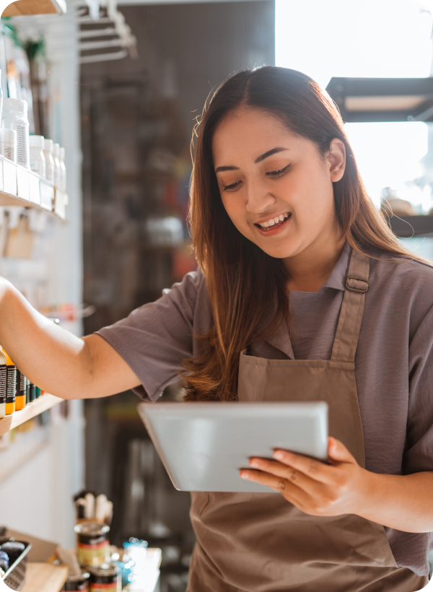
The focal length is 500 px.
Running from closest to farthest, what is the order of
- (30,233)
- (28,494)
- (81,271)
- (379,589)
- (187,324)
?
1. (379,589)
2. (187,324)
3. (30,233)
4. (28,494)
5. (81,271)

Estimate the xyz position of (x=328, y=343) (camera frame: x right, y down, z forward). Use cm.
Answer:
(23, 10, 103)

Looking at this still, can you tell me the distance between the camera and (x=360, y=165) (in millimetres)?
1142

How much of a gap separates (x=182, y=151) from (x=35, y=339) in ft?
5.90

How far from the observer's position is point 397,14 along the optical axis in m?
2.28

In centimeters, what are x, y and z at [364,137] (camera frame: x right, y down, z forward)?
(60, -65, 202)

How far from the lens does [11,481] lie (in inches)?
79.5

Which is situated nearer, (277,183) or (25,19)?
(277,183)

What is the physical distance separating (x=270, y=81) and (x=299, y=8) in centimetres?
169

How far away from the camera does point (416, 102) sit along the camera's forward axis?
1.65 metres

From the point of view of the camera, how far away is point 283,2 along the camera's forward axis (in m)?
2.48

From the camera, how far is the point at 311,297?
3.65ft

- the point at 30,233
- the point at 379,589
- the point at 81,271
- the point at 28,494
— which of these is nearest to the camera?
the point at 379,589

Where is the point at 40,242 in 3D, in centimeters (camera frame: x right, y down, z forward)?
(-82, -25, 232)

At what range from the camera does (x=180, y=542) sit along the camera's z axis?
8.32ft

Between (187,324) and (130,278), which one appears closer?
(187,324)

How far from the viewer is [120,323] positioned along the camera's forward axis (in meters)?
1.19

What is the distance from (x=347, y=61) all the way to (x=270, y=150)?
4.99 ft

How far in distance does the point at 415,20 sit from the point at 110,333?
205cm

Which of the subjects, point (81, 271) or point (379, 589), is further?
point (81, 271)

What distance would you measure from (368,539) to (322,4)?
233cm

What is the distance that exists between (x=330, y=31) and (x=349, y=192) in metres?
1.58

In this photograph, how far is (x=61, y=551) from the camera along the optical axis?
162cm
